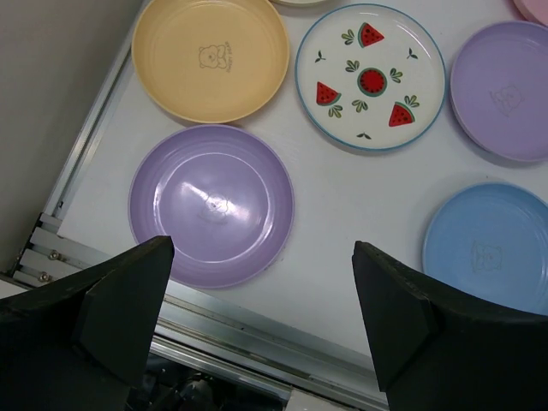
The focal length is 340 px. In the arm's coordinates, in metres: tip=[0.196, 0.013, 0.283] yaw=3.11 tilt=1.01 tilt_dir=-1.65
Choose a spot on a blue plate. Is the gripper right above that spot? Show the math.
Blue plate: pixel (485, 241)
Spot straight below the gripper: (252, 250)
Gap right in the image ≈ 0.306 m
Gap up in the image ≈ 0.012 m
Image right, in the arm's axes = (cos(yaw), sin(yaw)) = (cos(3.11), sin(3.11)) = (-1.000, 0.032)
Image up, in the arm's axes = (-sin(yaw), cos(yaw)) = (-0.032, -1.000)
Move = gap right × image right + gap up × image up = 0.306 × (-1.000, 0.032) + 0.012 × (-0.032, -1.000) = (-0.306, -0.002) m
New position = tip + move = (0.196, 0.013) + (-0.306, -0.002) = (-0.110, 0.011) m
Distance to move = √((-0.306)² + (-0.002)²) = 0.306 m
Lined up (within 0.02 m)? 0.306 ≥ 0.02, so no
